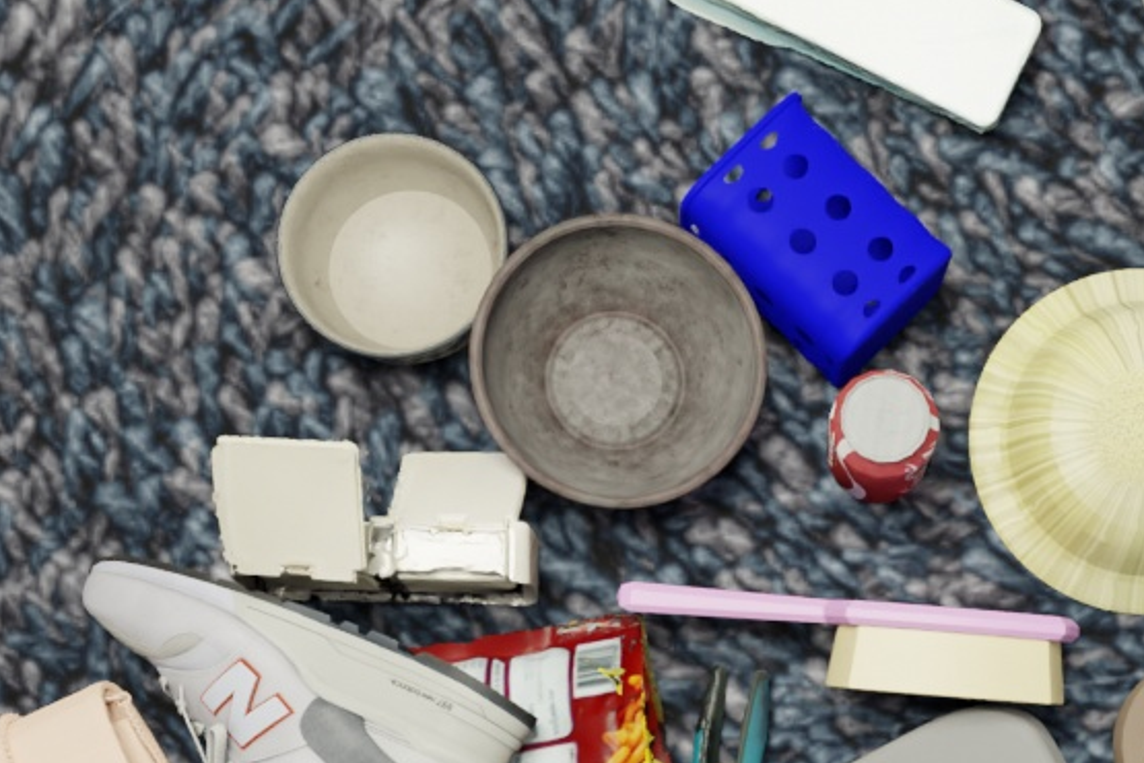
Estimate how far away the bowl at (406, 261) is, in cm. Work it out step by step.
Opposite edges: (278, 247), (507, 247)
Real span ~ 11.7 cm
Span in the image = 507 - 278 = 229 px
Focal length ~ 1890 px
Distance = focal length * real span / span in the image = 1890 * 11.7 / 229 = 96.6 cm
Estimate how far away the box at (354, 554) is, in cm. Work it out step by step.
Opposite edges: (216, 513), (533, 532)
Real span ~ 15.1 cm
Span in the image = sqrt((533 - 216)**2 + (532 - 513)**2) = 318 px
Distance = focal length * real span / span in the image = 1890 * 15.1 / 318 = 89.7 cm
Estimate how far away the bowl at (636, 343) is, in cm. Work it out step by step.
Opposite edges: (469, 360), (766, 360)
Real span ~ 15.1 cm
Span in the image = 766 - 469 = 297 px
Distance = focal length * real span / span in the image = 1890 * 15.1 / 297 = 96.1 cm
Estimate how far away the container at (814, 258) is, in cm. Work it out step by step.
Opposite edges: (728, 149), (902, 331)
Real span ~ 12.8 cm
Span in the image = sqrt((902 - 728)**2 + (331 - 149)**2) = 252 px
Distance = focal length * real span / span in the image = 1890 * 12.8 / 252 = 96.0 cm
